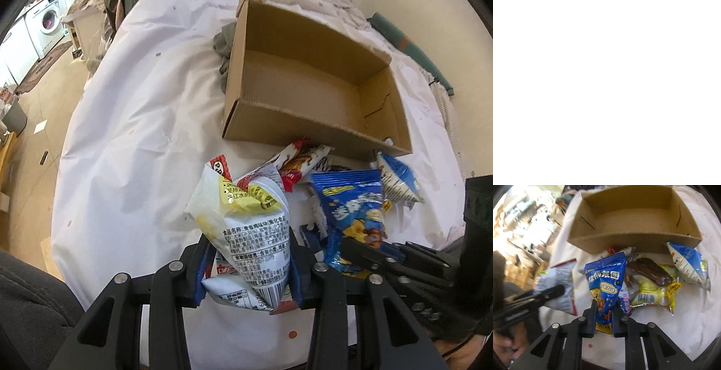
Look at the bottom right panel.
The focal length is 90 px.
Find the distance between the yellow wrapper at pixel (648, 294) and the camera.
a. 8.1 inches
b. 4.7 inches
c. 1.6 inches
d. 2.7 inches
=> b. 4.7 inches
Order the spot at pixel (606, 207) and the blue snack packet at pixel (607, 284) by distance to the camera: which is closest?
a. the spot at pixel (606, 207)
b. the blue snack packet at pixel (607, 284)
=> b. the blue snack packet at pixel (607, 284)
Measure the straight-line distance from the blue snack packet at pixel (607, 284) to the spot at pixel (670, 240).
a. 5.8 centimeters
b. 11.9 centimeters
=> b. 11.9 centimeters
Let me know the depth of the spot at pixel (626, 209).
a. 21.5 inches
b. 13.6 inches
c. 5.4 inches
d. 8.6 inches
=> d. 8.6 inches
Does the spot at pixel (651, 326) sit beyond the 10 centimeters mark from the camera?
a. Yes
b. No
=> b. No
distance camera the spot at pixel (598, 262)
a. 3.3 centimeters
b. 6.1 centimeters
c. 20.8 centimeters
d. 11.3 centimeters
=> d. 11.3 centimeters
